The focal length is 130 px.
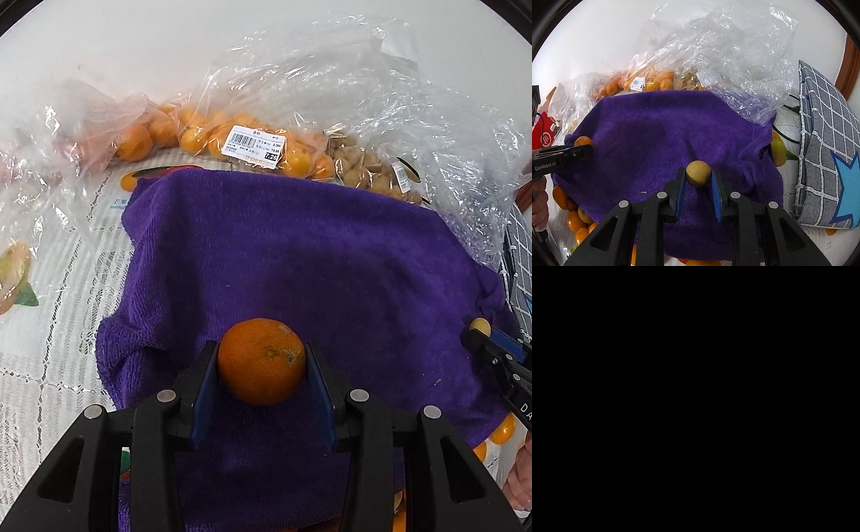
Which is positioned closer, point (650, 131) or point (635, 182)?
point (635, 182)

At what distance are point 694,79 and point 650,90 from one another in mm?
107

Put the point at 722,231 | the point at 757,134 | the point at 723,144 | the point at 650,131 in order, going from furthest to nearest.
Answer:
the point at 650,131, the point at 723,144, the point at 757,134, the point at 722,231

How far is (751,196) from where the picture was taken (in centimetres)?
11.2

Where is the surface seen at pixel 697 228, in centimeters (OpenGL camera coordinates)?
(-0.1, -8.3, -9.6)

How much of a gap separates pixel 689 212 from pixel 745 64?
21.9 centimetres

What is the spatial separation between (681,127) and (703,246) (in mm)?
155

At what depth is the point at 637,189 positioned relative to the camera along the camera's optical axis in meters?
0.127

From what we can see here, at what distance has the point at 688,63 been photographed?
238 millimetres

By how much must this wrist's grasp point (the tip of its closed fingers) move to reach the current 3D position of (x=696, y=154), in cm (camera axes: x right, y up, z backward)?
(-0.3, 1.7, -2.3)

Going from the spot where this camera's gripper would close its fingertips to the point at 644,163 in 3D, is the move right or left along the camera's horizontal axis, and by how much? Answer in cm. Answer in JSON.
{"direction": "left", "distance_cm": 7.0}

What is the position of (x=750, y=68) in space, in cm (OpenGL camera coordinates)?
(8.2, 11.0, -16.5)

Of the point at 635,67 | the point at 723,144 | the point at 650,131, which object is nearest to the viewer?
the point at 723,144

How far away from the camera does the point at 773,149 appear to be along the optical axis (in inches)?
6.25

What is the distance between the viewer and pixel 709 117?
0.193 m

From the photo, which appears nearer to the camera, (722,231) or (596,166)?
(722,231)

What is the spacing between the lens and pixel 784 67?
125 mm

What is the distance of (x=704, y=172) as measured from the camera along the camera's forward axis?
0.359 ft

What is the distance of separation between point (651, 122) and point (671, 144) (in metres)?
0.064

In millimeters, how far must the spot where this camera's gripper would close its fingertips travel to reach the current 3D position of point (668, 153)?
51

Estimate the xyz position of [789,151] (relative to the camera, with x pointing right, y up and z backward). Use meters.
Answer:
(0.137, -0.018, -0.153)

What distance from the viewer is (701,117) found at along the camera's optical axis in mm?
195

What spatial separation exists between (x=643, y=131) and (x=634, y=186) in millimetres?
91

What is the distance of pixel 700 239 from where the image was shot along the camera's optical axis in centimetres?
8.7

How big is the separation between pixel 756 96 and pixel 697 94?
9.0 centimetres

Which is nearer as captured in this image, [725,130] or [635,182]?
[635,182]

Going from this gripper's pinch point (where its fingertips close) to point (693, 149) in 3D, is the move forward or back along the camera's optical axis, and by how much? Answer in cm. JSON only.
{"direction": "forward", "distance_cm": 2.8}
